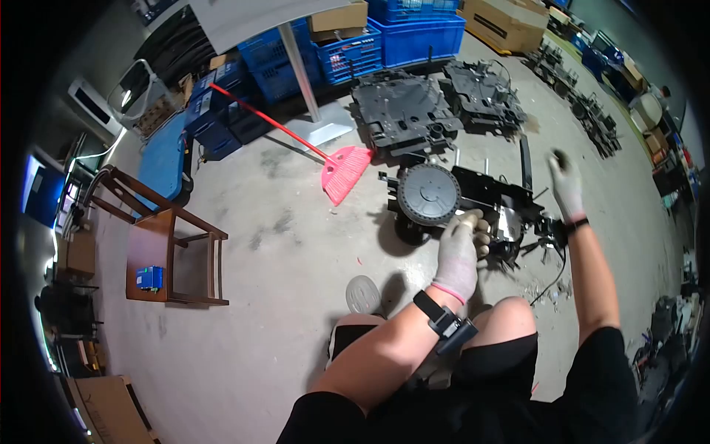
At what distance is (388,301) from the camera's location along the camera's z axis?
905 mm

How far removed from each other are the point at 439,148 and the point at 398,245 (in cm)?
53.9

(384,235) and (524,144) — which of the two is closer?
(524,144)

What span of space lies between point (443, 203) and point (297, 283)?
0.673 m

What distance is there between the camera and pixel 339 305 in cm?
88.4

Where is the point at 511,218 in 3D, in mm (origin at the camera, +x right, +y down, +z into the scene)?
(402, -52, 545)

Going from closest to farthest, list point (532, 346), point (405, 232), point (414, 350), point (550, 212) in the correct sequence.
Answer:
point (414, 350) → point (532, 346) → point (550, 212) → point (405, 232)

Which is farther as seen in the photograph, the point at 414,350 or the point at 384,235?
the point at 384,235

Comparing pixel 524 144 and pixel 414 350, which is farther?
pixel 524 144

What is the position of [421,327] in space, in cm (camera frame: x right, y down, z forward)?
(7.2, 12.4, 28.7)

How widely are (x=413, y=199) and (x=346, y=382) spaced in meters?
0.435

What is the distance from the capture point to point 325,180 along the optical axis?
0.970m

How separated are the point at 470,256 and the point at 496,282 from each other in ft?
2.353

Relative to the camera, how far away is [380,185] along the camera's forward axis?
1.007 meters

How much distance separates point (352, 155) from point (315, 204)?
0.281 metres

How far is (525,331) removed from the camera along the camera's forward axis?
357 millimetres

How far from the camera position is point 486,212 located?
600 millimetres

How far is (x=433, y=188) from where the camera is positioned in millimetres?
555

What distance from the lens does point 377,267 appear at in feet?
3.019

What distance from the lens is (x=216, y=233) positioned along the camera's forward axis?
908mm

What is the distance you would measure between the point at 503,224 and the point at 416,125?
57.6cm

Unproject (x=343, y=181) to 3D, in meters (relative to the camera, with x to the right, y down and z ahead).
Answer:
(-0.111, -0.243, 0.970)

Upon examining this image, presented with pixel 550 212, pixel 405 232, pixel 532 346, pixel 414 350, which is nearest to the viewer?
pixel 414 350
